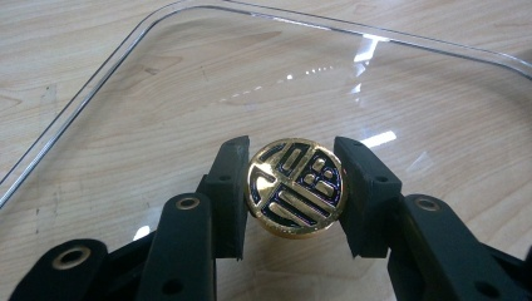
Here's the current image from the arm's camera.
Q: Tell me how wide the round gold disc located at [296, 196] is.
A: about 3.1 centimetres
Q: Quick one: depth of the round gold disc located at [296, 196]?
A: about 8.5 centimetres
